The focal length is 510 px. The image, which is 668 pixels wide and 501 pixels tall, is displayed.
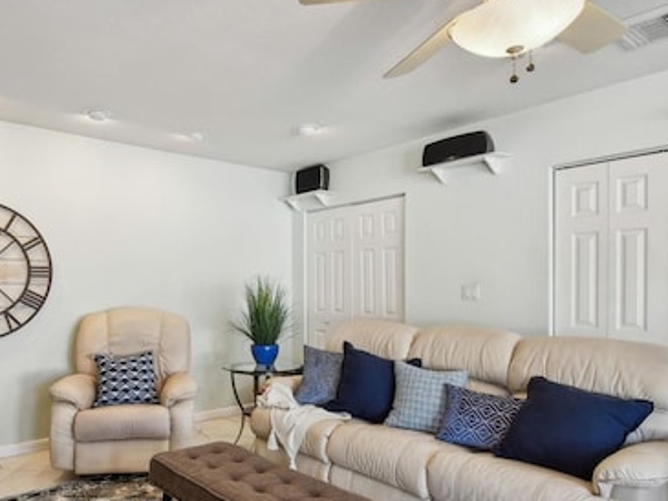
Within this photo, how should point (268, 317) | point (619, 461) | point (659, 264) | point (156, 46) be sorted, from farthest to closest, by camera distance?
point (268, 317) > point (659, 264) > point (156, 46) > point (619, 461)

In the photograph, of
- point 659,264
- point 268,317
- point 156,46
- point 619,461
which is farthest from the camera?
point 268,317

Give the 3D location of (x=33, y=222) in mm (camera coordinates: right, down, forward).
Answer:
(-2227, -217, 3497)

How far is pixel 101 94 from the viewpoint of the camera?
9.90 feet

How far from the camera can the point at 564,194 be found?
3598mm

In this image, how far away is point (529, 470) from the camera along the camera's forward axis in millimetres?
2215

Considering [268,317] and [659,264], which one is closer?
[659,264]

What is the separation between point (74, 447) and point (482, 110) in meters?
3.42

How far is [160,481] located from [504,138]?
123 inches

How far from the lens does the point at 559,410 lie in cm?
238

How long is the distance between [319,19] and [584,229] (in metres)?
2.16

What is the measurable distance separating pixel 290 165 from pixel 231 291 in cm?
136

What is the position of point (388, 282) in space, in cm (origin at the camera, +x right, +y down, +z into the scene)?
(43, 29, 449)

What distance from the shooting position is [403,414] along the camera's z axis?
2.85m

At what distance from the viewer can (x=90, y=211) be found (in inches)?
151

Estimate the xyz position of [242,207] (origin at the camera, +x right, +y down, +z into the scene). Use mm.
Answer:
(-915, -410, 4953)

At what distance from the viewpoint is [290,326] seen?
17.0 ft

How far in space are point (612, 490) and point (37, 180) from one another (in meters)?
3.82

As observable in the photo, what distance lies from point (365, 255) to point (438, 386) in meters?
1.94

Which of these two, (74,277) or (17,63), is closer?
(17,63)

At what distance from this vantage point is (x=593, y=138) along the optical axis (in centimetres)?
348

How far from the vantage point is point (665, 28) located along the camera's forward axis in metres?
2.71

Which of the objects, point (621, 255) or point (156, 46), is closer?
point (156, 46)
